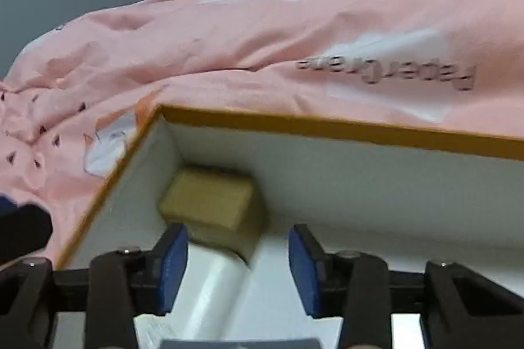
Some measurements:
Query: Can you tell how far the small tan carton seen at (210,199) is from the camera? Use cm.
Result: 29.0 cm
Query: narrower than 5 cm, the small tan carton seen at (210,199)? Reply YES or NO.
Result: NO
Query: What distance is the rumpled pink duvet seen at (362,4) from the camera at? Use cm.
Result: 43.2 cm
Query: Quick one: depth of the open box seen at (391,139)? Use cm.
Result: 22.6 cm
